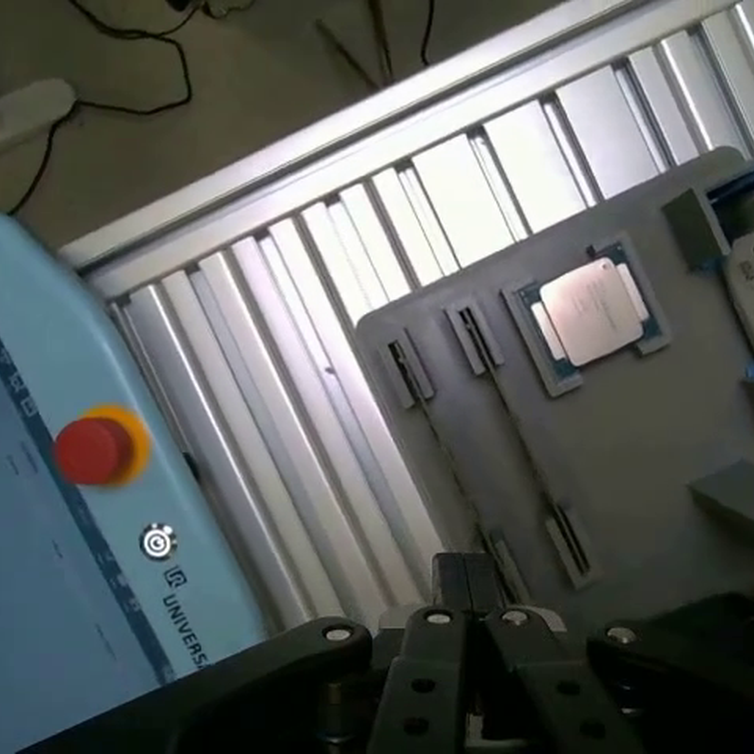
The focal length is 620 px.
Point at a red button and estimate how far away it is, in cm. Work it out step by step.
Position in the image: (93, 448)
Endpoints: (94, 418), (94, 484)
Span in pixels = 484 − 418 = 66 px
Physical span ≈ 2.8 cm
Distance = focal length × physical span ÷ span in pixels = 620 × 2.8 ÷ 66 = 26.3 cm
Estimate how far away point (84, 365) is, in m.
0.279
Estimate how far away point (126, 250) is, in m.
0.323
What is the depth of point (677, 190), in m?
0.300
